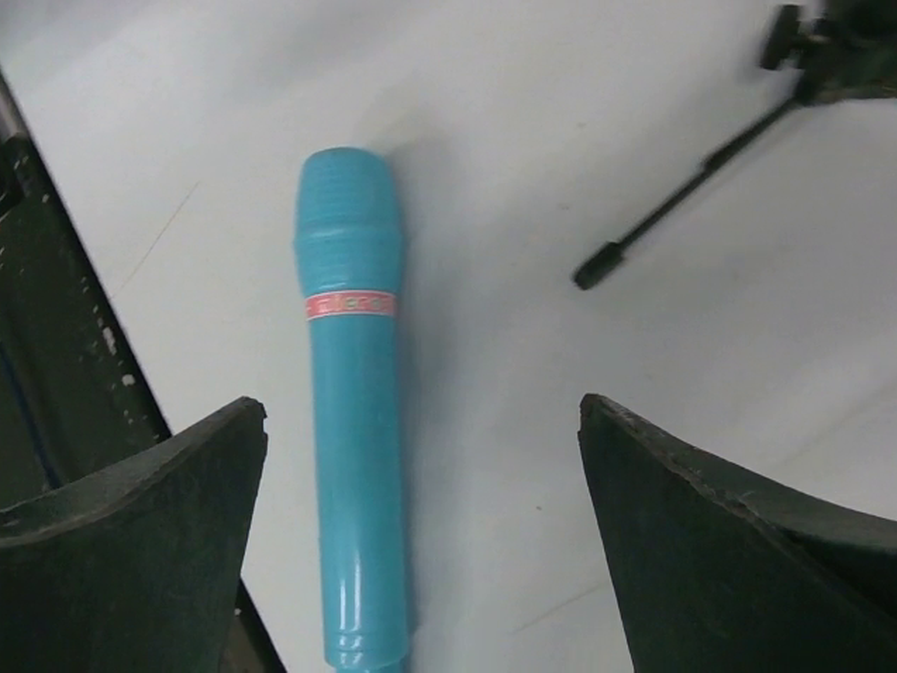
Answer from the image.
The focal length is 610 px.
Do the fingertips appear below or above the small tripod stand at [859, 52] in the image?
Below.
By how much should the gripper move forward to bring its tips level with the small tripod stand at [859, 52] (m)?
Around 0.118 m.
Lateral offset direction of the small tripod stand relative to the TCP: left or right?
Right.
